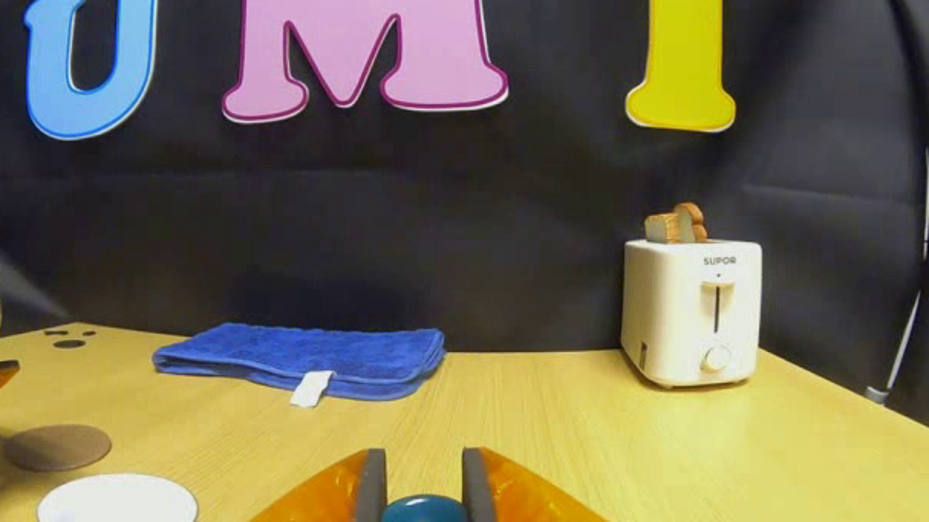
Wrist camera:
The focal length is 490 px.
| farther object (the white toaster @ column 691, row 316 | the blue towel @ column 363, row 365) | the blue towel |
